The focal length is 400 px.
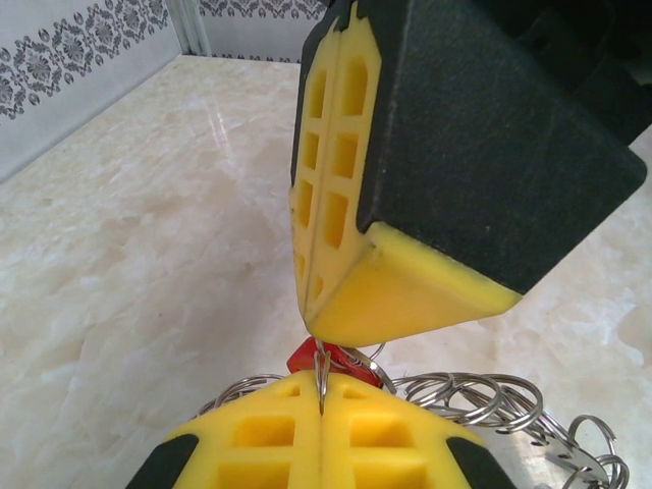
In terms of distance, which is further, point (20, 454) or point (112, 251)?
point (112, 251)

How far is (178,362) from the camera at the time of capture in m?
0.283

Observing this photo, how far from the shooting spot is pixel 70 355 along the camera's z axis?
0.968 ft

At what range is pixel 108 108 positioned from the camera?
586 mm

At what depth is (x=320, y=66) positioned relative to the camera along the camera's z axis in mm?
84

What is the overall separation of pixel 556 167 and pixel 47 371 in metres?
0.341

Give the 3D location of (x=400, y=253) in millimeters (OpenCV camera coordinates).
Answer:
(13, 1, 62)

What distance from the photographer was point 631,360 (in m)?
0.253

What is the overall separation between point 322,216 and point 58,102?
2.014ft

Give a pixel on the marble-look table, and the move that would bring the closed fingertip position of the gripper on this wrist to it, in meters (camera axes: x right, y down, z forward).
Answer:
(133, 265), offset (-0.164, -0.019, 0.258)

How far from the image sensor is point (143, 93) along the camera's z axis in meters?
0.588

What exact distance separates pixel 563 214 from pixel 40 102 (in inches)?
24.97

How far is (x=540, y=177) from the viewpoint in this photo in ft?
0.213

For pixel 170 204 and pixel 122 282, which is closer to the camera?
pixel 122 282

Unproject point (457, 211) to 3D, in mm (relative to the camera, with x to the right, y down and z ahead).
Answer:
(22, -6, 63)

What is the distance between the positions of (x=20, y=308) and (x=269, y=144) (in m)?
0.288

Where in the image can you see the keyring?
[469,400]

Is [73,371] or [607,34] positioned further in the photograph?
[73,371]

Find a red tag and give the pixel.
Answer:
(304, 357)

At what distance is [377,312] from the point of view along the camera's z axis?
0.251 ft
